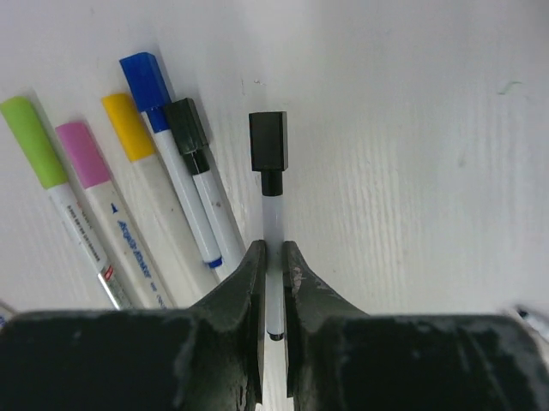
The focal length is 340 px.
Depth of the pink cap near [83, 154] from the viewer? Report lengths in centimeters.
Roughly 15.3 cm

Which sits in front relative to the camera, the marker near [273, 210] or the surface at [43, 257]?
The marker near [273, 210]

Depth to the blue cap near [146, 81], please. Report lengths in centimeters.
Roughly 14.3 cm

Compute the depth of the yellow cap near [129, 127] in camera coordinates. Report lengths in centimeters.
Roughly 15.0 cm

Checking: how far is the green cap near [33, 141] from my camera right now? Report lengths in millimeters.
Roughly 152 mm

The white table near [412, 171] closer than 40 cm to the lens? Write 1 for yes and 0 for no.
1

